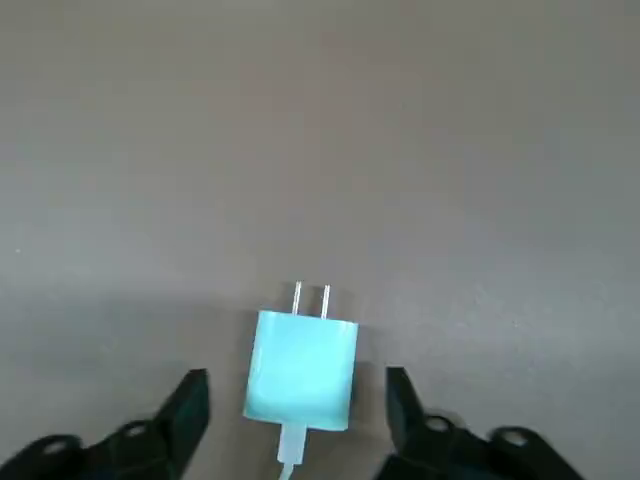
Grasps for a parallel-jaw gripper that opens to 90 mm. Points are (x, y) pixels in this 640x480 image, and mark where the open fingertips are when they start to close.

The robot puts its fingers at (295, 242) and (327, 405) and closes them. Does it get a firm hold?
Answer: No

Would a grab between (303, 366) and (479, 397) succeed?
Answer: No

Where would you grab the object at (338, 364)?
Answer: [[229, 374], [374, 395]]

